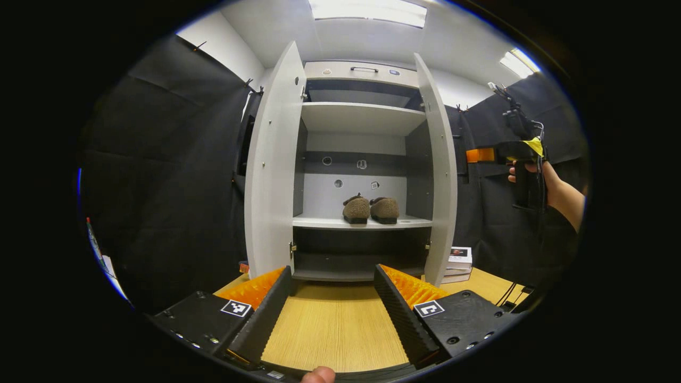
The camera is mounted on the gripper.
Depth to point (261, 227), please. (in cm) 28.4 cm
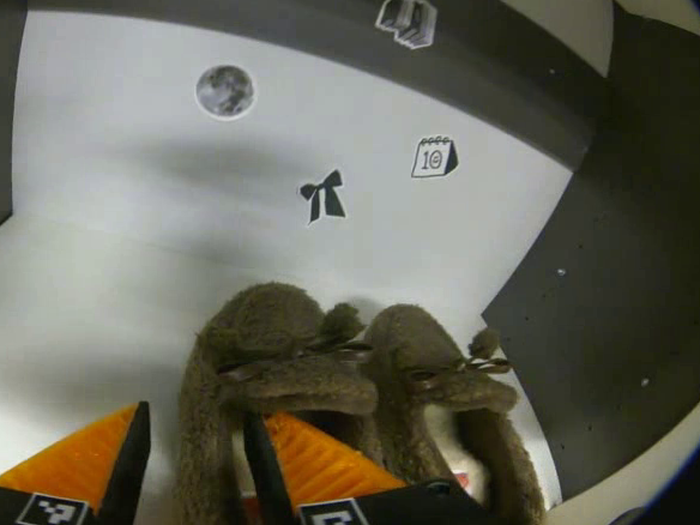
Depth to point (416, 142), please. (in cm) 28.2 cm
